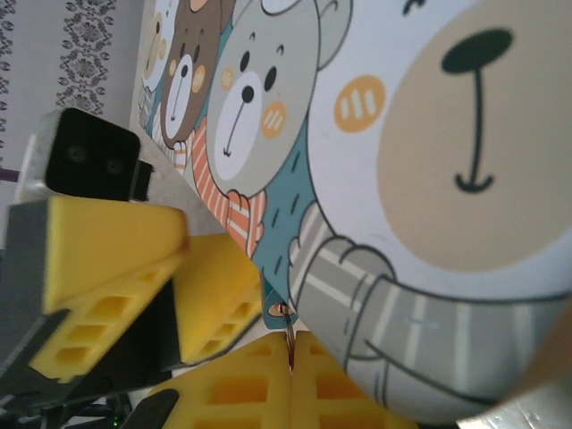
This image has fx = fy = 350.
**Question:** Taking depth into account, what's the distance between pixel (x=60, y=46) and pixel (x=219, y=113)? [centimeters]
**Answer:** about 64.8cm

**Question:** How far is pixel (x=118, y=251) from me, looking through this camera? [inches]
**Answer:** about 3.7in

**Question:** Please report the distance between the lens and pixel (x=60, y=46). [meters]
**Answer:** about 0.570m

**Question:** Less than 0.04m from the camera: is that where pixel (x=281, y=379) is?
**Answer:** no

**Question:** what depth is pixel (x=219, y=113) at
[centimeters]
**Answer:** about 9.0cm

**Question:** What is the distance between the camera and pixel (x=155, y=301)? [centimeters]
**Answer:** about 16.7cm

